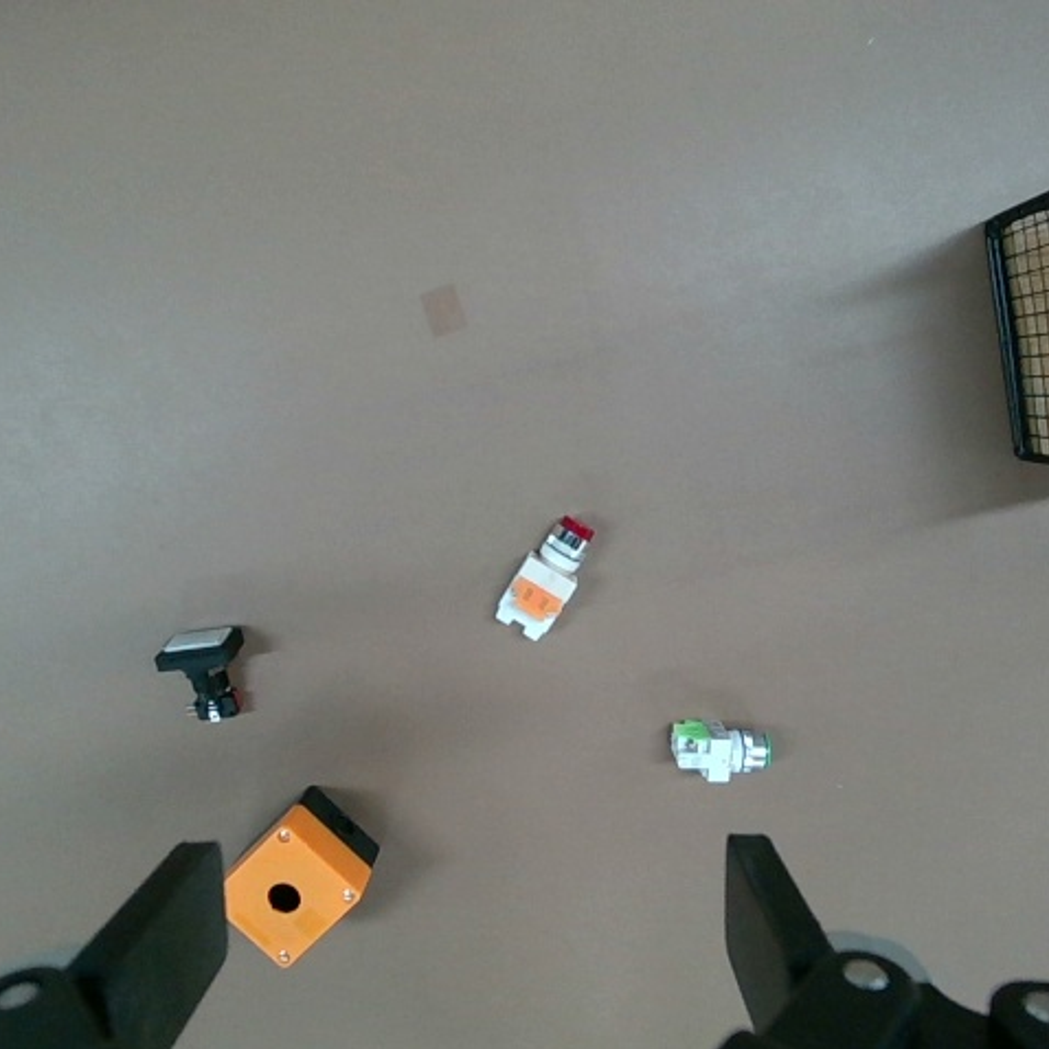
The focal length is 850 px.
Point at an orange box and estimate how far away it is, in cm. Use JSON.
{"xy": [303, 872], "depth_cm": 55.6}
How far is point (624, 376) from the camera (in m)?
0.564
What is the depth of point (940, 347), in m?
0.555
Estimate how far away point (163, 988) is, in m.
0.125
